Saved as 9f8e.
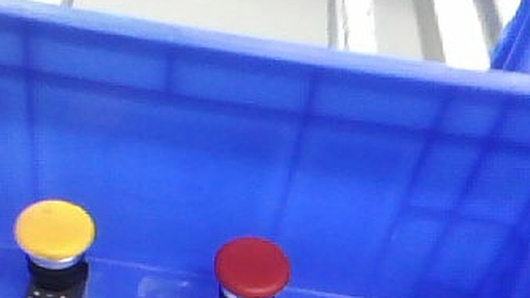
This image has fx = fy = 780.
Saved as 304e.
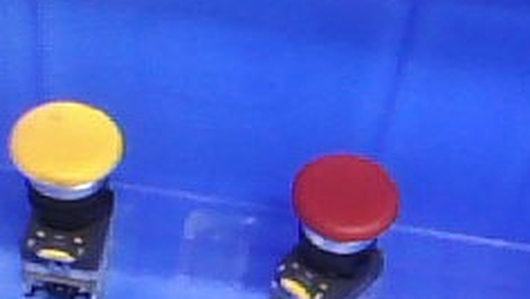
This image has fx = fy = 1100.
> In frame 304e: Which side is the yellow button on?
left
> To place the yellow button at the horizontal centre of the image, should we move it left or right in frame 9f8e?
right
